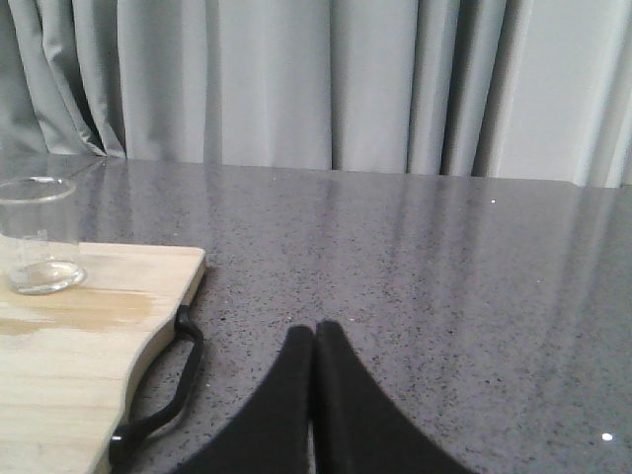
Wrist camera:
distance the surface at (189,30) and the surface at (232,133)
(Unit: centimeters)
14.9 centimeters
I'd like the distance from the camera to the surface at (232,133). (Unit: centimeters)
Roughly 71.5 centimeters from the viewpoint.
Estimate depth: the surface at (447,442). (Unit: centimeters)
22.9 centimeters.
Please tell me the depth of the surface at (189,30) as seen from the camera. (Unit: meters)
That's 0.664 meters.
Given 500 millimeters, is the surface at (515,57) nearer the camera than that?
no
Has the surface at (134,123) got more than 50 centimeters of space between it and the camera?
yes
